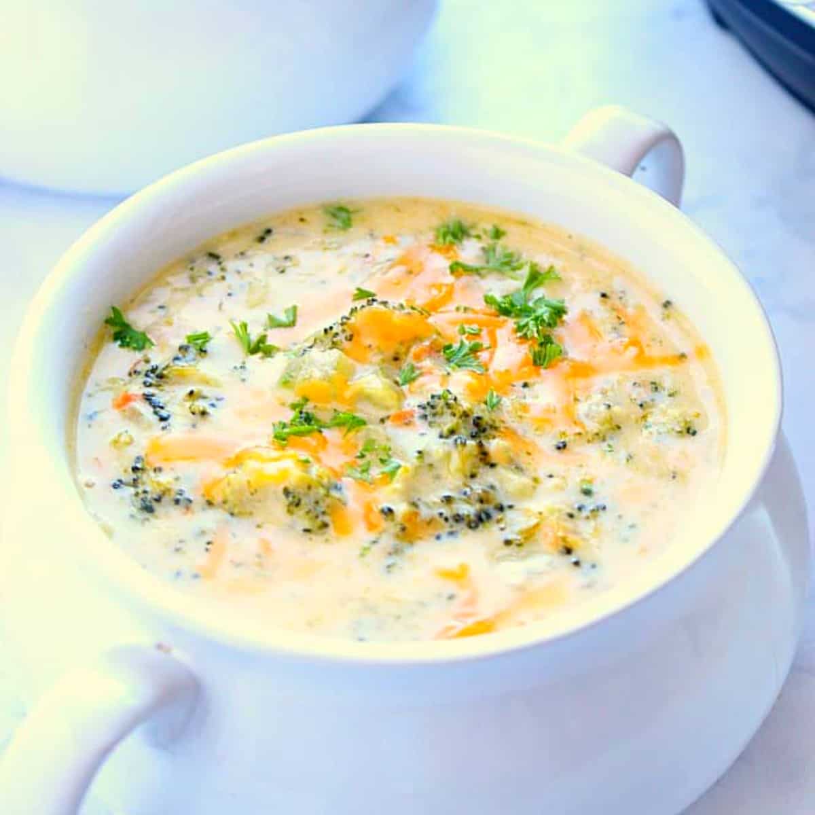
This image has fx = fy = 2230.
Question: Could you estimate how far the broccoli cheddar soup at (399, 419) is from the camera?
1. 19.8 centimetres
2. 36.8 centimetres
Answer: 2. 36.8 centimetres

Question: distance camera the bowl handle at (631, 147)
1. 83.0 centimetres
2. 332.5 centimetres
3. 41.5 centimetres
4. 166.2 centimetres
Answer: 3. 41.5 centimetres

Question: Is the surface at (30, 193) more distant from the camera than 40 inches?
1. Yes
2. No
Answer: 2. No

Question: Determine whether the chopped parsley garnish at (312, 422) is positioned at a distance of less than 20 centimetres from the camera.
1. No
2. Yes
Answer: 1. No

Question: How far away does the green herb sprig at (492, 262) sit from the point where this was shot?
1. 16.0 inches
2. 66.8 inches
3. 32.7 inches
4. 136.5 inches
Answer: 1. 16.0 inches

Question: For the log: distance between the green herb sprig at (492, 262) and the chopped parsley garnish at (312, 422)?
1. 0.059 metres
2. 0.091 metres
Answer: 1. 0.059 metres

